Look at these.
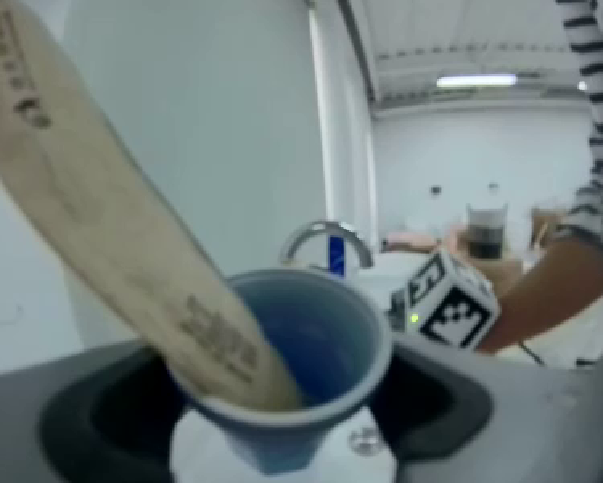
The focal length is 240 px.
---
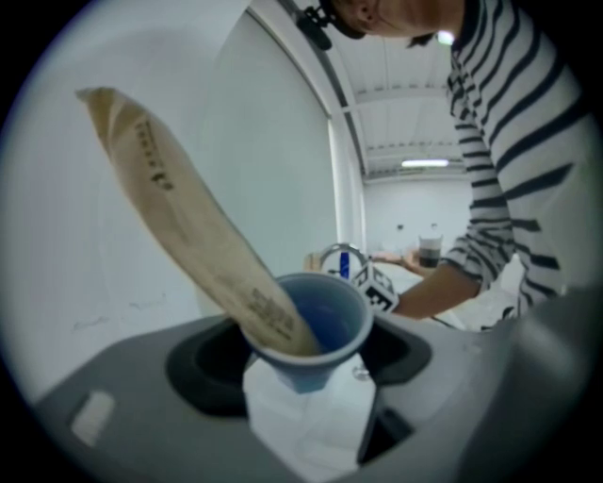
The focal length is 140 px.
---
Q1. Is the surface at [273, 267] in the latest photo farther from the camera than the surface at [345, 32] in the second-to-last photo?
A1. No.

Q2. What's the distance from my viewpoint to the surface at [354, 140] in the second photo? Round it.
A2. 234 cm.

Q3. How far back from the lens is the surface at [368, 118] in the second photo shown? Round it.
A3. 175 cm.

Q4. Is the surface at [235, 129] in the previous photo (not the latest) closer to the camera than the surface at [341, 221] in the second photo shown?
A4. Yes.

